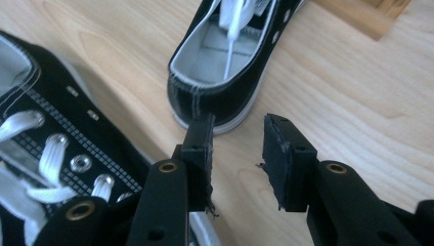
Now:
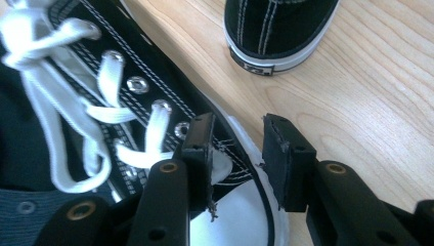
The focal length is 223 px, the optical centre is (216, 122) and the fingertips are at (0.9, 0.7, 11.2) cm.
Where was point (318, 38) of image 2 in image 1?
[251, 102]
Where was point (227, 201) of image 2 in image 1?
out of view
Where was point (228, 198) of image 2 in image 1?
out of view
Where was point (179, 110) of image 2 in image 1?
[121, 182]
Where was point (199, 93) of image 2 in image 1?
[143, 161]
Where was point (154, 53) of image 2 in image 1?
[99, 128]
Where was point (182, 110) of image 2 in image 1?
[125, 182]
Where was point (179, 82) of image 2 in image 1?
[124, 153]
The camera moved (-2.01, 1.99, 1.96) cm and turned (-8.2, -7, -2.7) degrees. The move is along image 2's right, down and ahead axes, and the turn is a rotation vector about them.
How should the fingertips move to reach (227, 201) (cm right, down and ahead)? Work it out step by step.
Match in image 1: out of view, so can't triangulate
Estimated depth ≈ 11.8 cm
Right of the camera = (x - centre x) * depth / focal length = (227 - 216) * 11.8 / 223 = 0.6 cm
Down from the camera = (y - centre y) * depth / focal length = (201 - 122) * 11.8 / 223 = 4.2 cm
From the fingertips = (right, down, depth) - fingertips = (0.6, 4.2, 11.8) - (0.9, 0.7, 11.2) = (-0.3, 3.5, 0.6) cm
Between the fingers? no
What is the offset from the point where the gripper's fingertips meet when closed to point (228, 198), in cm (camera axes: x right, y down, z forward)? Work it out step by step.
Match in image 1: out of view, so can't triangulate
Estimated depth ≈ 11.8 cm
Right of the camera = (x - centre x) * depth / focal length = (228 - 216) * 11.8 / 223 = 0.6 cm
Down from the camera = (y - centre y) * depth / focal length = (198 - 122) * 11.8 / 223 = 4.0 cm
From the fingertips = (right, down, depth) - fingertips = (0.6, 4.0, 11.8) - (0.9, 0.7, 11.2) = (-0.3, 3.3, 0.6) cm
Between the fingers? no
